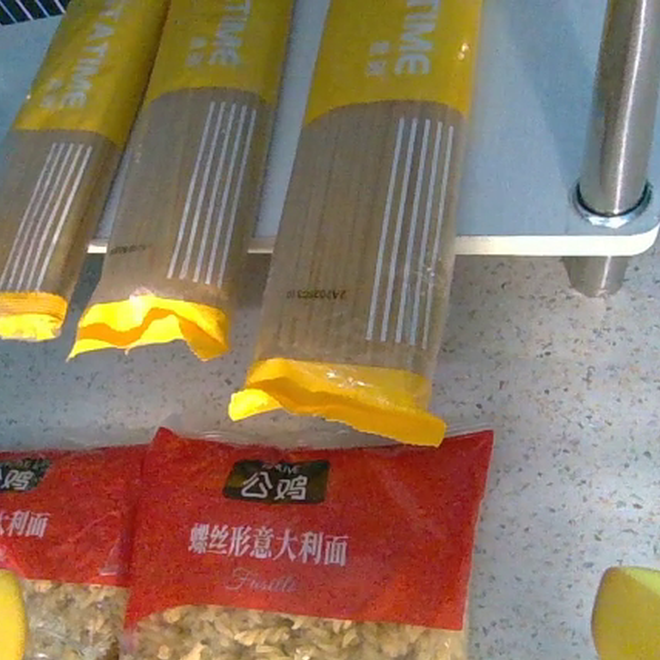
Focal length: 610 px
<question>Determine how far the end effector tips are from the yellow pack near column 184, row 222. Measure in centimeters. Leave out the unit.</question>
<answer>22.9</answer>
<question>Would the gripper have to move left or right to meet the metal leg near column 612, row 188?</question>
<answer>right</answer>
<question>Compute the up-down displacement of the metal leg near column 612, row 188 from the gripper's pointing axis in the gripper frame. Measure in centimeters. Leave out the unit. Positive means down.</question>
<answer>-3.4</answer>
